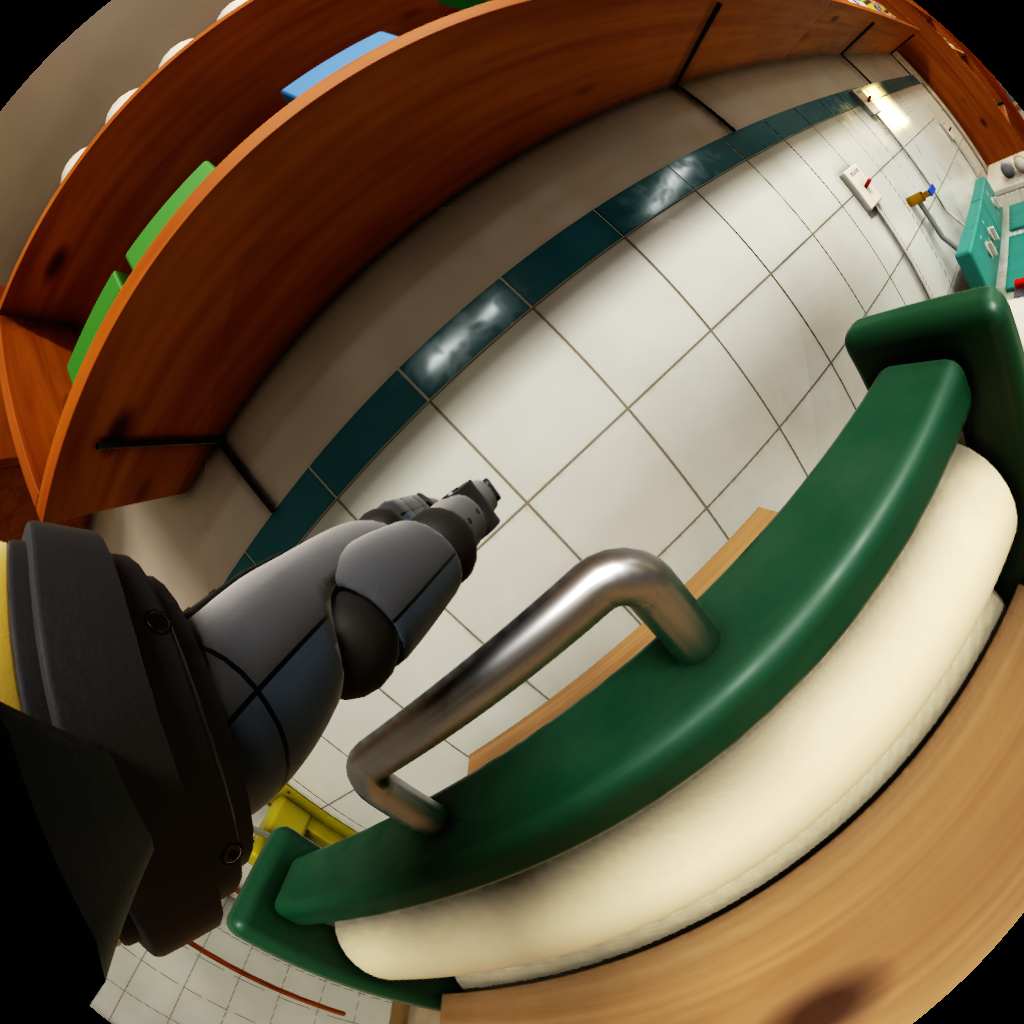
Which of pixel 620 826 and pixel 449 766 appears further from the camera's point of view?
pixel 449 766

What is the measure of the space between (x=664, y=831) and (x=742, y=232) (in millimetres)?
612

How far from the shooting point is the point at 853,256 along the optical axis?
36.6cm

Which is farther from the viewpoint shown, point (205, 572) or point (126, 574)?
point (205, 572)

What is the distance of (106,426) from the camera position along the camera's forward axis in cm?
20.5

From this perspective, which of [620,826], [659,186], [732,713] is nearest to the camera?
[732,713]

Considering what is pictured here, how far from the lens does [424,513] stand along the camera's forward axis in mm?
100

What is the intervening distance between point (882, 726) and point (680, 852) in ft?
0.270

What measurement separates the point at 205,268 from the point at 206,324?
0.063 metres

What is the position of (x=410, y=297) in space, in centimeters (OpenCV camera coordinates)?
(-11.3, -23.9, 38.1)

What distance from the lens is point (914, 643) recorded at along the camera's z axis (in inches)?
3.05

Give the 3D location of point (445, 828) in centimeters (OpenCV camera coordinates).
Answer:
(-2.5, 11.9, 11.3)

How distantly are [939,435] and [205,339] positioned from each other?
0.479m

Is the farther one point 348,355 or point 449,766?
point 449,766

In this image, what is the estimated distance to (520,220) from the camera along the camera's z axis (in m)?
0.368

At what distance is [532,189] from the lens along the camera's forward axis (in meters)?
0.360

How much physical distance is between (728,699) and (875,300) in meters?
0.738

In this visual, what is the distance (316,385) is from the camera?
1.293ft

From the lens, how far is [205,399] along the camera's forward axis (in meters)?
0.319

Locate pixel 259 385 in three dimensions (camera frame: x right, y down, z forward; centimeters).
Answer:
(-30.7, -15.4, 39.1)

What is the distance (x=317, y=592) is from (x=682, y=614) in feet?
0.290

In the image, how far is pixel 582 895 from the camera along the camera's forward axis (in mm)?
95

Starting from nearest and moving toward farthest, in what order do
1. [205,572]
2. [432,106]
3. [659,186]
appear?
[432,106] → [659,186] → [205,572]
